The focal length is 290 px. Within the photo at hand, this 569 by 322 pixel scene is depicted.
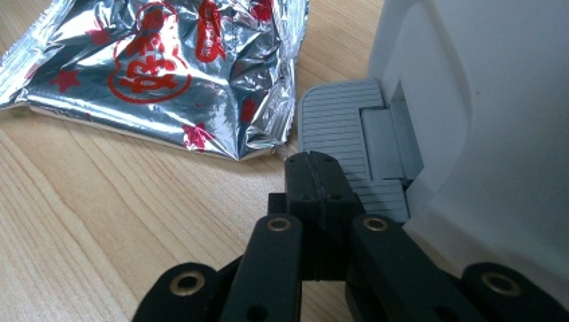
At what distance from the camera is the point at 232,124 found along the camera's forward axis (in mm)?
131

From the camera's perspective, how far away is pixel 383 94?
13.2 centimetres

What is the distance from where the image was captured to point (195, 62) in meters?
0.153

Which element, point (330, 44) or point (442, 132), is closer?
point (442, 132)

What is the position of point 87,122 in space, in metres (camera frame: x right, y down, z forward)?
(-0.093, -0.018, 0.138)

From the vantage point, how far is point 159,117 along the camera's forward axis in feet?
0.438

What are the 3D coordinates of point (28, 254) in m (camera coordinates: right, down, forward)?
(-0.101, 0.037, 0.115)

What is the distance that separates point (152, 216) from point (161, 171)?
0.022m

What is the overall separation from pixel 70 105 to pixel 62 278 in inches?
3.03

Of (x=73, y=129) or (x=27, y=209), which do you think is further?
(x=73, y=129)

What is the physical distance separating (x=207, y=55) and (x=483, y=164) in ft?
0.448

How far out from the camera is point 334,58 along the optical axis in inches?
6.64

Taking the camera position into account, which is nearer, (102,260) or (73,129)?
(102,260)

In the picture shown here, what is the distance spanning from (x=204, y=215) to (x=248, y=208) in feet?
0.061

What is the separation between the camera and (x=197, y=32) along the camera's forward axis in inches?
6.13

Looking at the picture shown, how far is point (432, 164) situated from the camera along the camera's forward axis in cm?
7.5

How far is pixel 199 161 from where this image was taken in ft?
0.442

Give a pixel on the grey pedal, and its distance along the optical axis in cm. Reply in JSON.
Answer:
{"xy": [336, 124], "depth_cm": 12.1}
